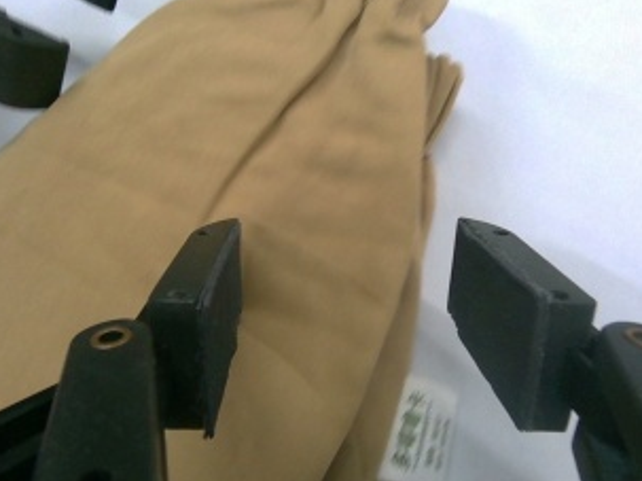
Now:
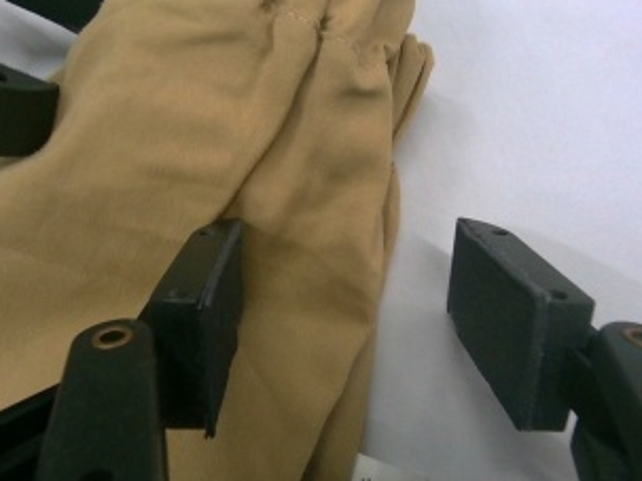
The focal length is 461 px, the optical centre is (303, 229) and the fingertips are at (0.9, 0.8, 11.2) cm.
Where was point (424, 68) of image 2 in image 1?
[456, 82]
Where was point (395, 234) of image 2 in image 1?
[428, 226]
